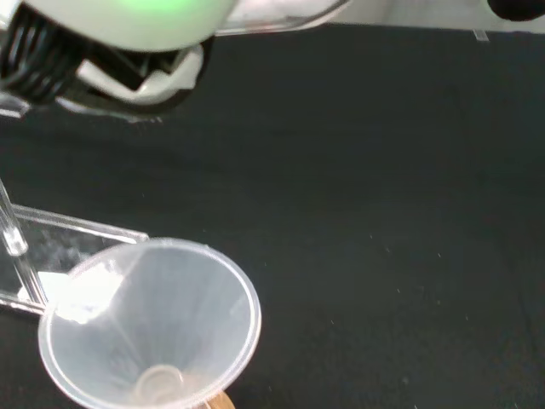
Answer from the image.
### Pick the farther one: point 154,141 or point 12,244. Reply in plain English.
Checking point 154,141 against point 12,244, the farther from the camera turns out to be point 154,141.

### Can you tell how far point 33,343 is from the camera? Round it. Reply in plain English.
Along the camera's viewing axis, point 33,343 is 39 centimetres out.

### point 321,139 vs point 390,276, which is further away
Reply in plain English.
For point 321,139 versus point 390,276, the deeper object is point 321,139.

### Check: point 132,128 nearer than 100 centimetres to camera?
Yes

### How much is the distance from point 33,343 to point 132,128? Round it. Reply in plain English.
Going straight from point 33,343 to point 132,128 covers 29 centimetres.

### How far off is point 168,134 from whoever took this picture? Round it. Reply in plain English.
Point 168,134 sits 60 centimetres from the camera.

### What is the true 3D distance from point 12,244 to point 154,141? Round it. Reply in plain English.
From point 12,244 to point 154,141 it is 20 centimetres.

